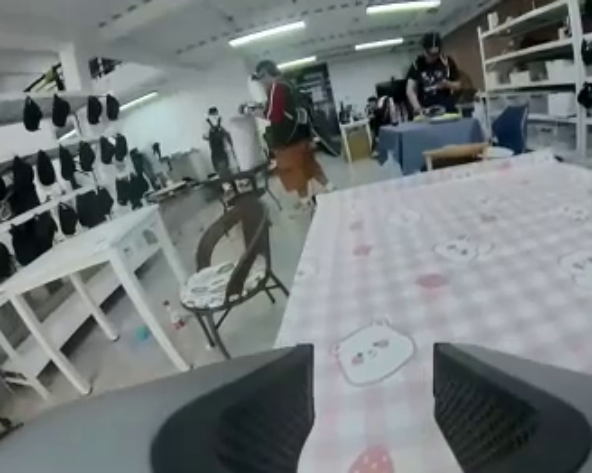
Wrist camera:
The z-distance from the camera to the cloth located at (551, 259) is 26.6 cm.
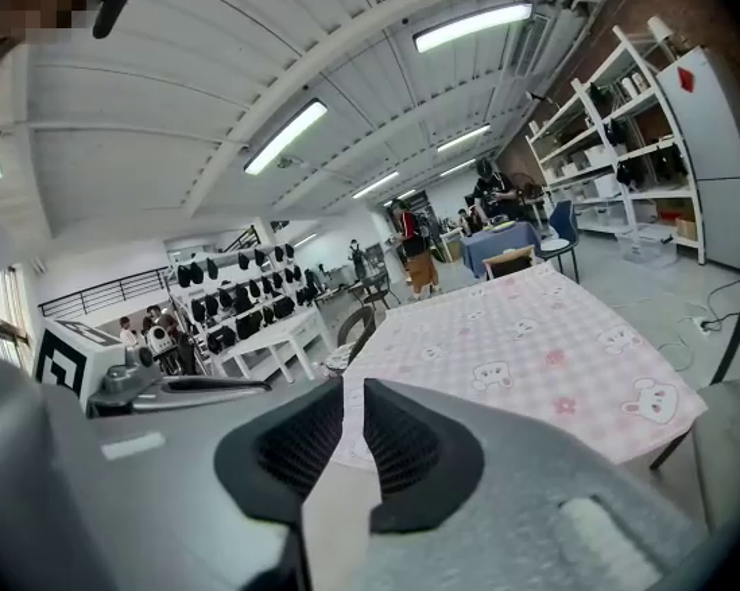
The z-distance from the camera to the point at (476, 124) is 340.6 cm.
